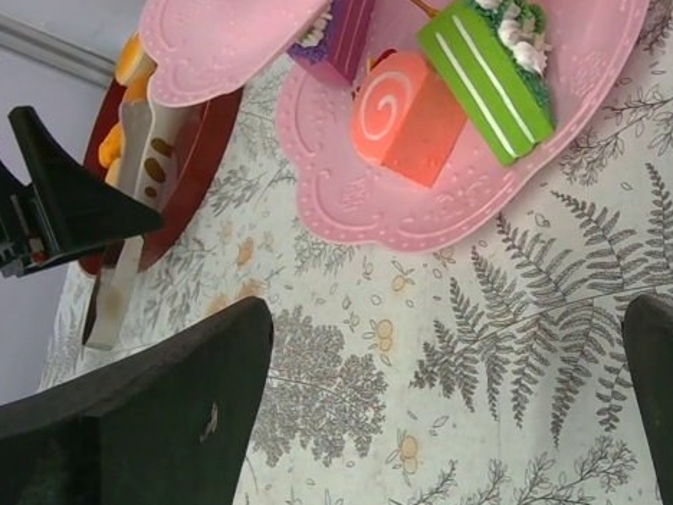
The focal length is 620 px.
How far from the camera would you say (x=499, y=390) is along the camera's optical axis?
250mm

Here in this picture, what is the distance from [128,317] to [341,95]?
30.9 centimetres

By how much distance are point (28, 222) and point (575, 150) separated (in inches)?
14.01

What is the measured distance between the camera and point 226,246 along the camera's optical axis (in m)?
0.474

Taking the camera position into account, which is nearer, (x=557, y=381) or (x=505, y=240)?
(x=557, y=381)

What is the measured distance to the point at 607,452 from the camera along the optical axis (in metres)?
0.206

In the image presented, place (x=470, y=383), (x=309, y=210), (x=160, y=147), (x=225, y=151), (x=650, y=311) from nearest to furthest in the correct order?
(x=650, y=311), (x=470, y=383), (x=309, y=210), (x=225, y=151), (x=160, y=147)

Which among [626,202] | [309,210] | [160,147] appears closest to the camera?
[626,202]

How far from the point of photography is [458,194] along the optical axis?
11.25 inches

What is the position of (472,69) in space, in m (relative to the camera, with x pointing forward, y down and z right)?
(0.256, -0.078, 0.057)

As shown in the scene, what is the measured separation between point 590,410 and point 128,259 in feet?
1.407

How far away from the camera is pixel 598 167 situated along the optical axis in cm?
23.7

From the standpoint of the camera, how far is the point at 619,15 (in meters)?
0.231

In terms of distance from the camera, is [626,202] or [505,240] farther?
[505,240]

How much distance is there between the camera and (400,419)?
291 mm

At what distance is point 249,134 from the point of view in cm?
49.4

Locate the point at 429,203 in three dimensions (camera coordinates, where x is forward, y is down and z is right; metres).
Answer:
(0.301, -0.024, 0.046)

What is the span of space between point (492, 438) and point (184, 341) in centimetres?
16.8

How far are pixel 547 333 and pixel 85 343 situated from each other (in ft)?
1.505

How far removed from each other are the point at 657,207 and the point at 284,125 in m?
0.251

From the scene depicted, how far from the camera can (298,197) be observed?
0.368 metres

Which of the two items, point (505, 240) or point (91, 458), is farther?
point (505, 240)

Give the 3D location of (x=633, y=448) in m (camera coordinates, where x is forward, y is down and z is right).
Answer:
(0.199, 0.067, 0.101)
